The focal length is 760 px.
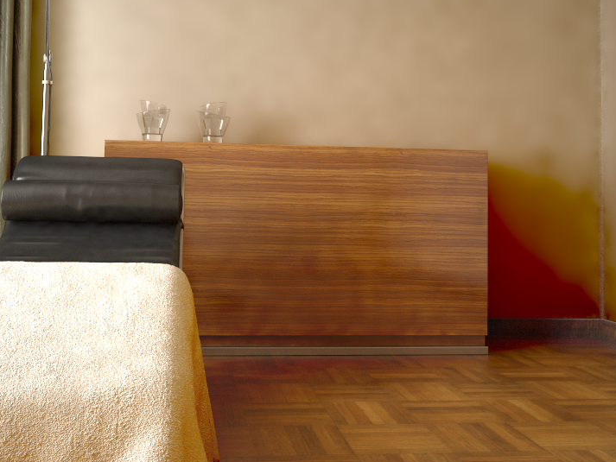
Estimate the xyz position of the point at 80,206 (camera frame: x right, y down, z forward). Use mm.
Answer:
(-721, -76, 2397)

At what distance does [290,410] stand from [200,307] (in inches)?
35.9

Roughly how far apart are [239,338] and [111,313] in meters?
1.98

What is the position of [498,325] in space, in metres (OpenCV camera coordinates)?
(0.94, 0.47, 3.91)

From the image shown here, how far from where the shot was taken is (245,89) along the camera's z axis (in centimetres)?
367

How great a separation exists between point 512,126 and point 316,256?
1326 mm

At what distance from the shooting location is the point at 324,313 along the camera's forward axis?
3319mm

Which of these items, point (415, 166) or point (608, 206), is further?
point (608, 206)

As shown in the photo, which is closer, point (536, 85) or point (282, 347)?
point (282, 347)

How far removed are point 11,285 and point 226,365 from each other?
1742 millimetres

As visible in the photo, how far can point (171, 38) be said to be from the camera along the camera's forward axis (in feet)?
11.8

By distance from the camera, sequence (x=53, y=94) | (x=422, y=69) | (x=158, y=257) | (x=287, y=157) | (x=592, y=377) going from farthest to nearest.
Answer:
(x=422, y=69)
(x=53, y=94)
(x=287, y=157)
(x=592, y=377)
(x=158, y=257)

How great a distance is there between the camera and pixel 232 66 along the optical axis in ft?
12.0

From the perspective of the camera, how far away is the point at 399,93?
3.79m

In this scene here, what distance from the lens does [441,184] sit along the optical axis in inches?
133

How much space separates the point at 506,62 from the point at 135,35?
1870mm

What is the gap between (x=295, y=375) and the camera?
2.94 meters

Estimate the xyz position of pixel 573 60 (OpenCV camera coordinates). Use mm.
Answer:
(1368, -883, 3930)

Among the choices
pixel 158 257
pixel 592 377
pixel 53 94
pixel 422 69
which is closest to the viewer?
pixel 158 257

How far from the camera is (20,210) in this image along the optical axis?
2.38 metres

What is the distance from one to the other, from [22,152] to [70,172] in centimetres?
86

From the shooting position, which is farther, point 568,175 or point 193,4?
point 568,175

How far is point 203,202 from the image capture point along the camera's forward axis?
3.22m
